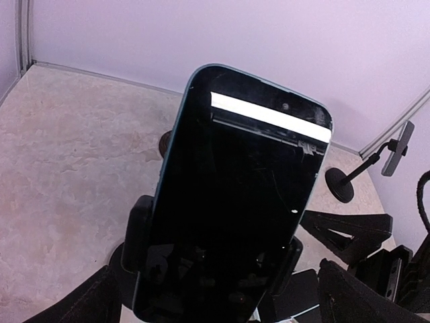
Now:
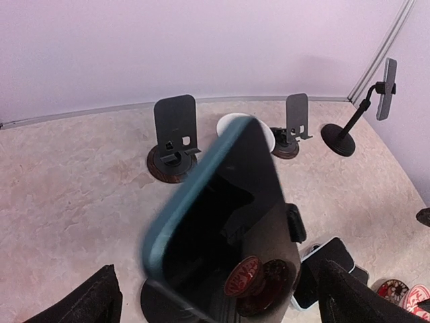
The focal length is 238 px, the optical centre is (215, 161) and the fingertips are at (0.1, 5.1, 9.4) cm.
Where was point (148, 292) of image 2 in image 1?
[118, 257]
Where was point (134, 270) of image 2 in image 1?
[114, 232]
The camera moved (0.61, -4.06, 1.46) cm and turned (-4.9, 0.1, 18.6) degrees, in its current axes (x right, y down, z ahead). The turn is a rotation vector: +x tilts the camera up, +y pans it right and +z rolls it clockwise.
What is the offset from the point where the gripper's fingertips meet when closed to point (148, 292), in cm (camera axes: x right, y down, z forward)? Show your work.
Match in image 1: (118, 257)
Lens distortion: too large to triangulate
Depth by eye ≈ 27.9 cm
Right of the camera ≈ -9.1 cm
Down from the camera ≈ 17.6 cm
Offset = (right, down, depth) - fingertips = (-9.1, 17.6, 27.9) - (0.1, 5.1, 9.4) = (-9.2, 12.5, 18.5) cm
Between the fingers? no
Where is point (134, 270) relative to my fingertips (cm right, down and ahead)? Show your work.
Match in image 1: (114, 232)
Lens distortion: too large to triangulate
Depth by eye ≈ 30.5 cm
Right of the camera ≈ -11.7 cm
Down from the camera ≈ 15.6 cm
Offset = (right, down, depth) - fingertips = (-11.7, 15.6, 30.5) - (0.1, 5.1, 9.4) = (-11.8, 10.5, 21.1) cm
Between the fingers? no
